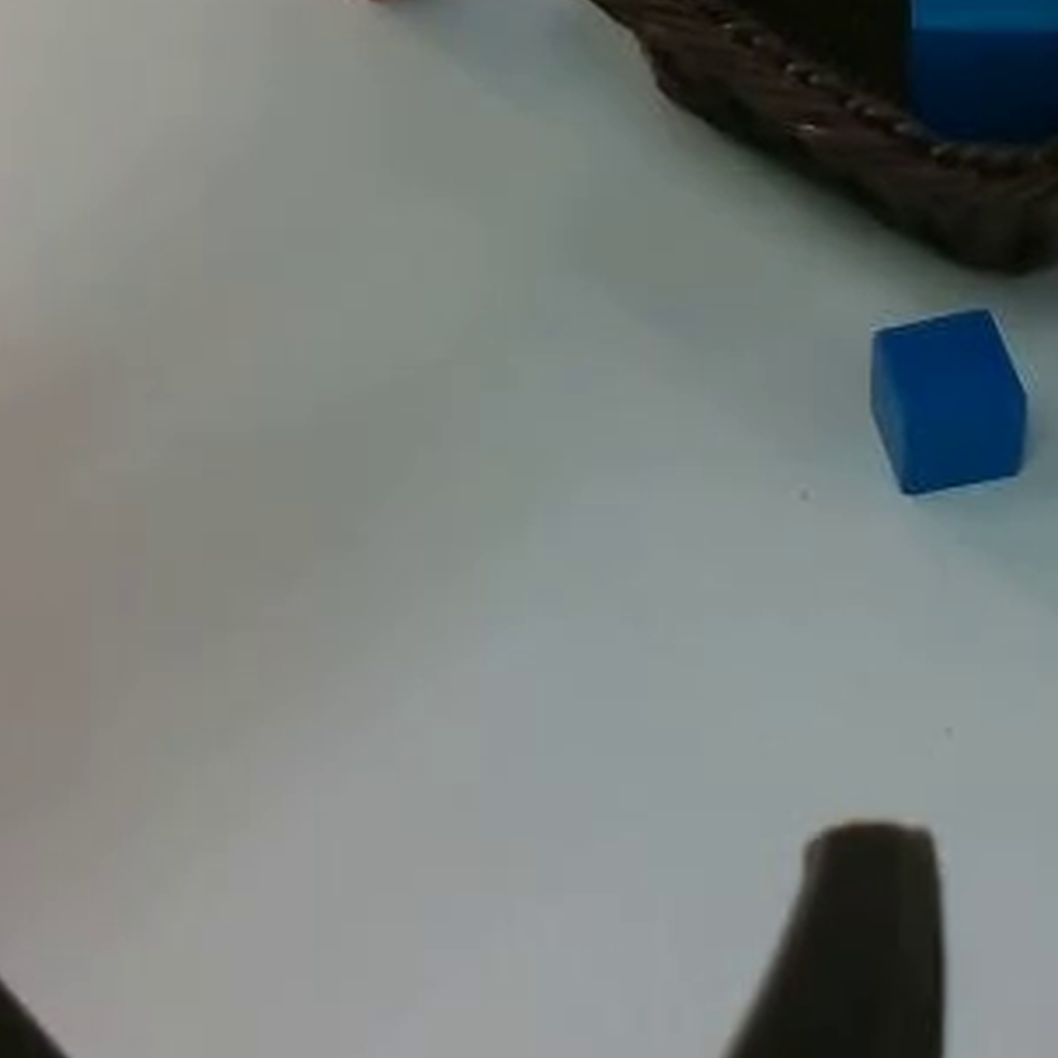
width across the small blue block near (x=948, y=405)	0.036 m
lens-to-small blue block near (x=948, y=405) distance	0.482 m
